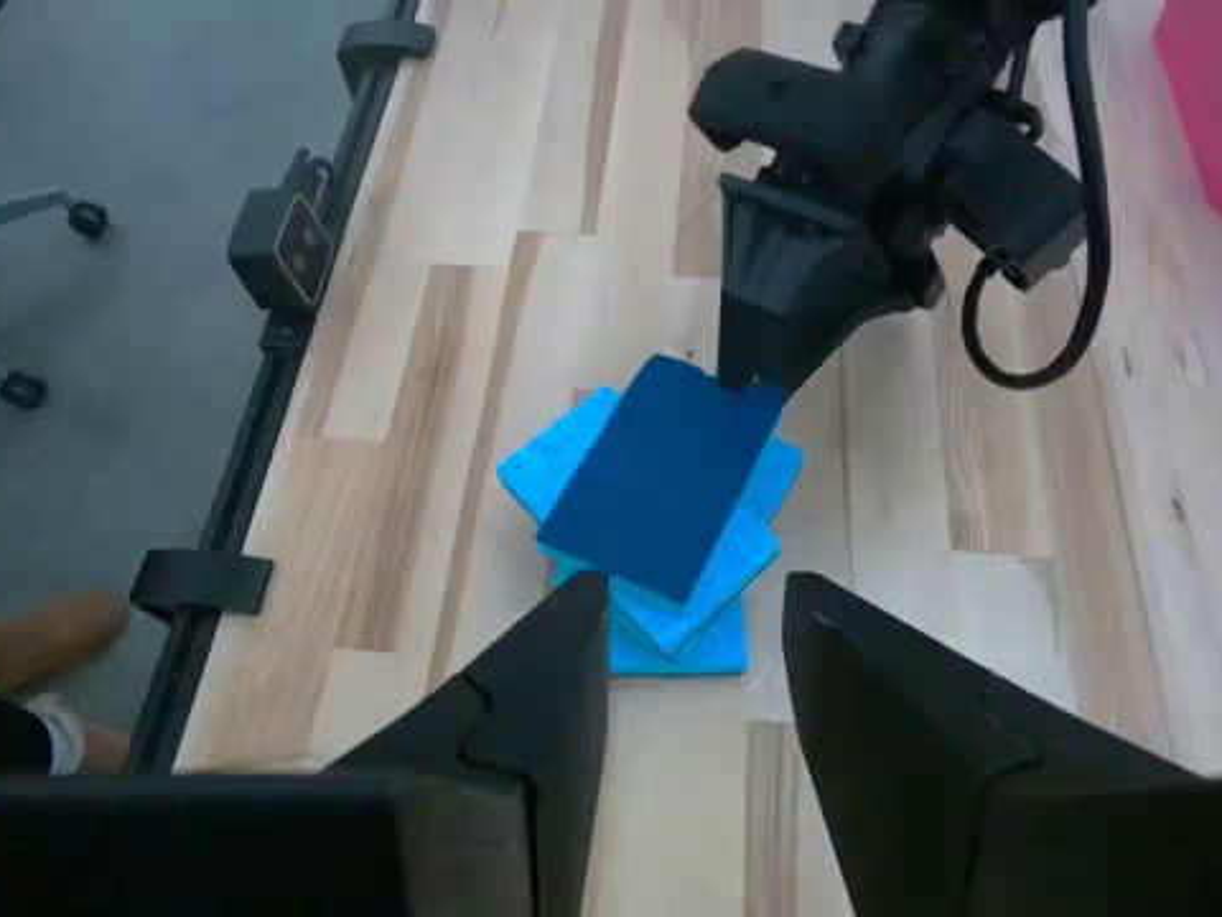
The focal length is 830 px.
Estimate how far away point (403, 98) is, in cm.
53.6
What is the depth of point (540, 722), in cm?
6.5
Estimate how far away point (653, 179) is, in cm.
49.0
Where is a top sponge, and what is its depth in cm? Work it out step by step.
Pixel: (655, 487)
Endpoints: (600, 437), (734, 505)
Size in the image = √((734 − 600)² + (505 − 437)²) = 150 px
Physical size ≈ 6.1 cm
Depth = focal length × physical size / size in the image = 830 × 6.1 / 150 = 33.8 cm
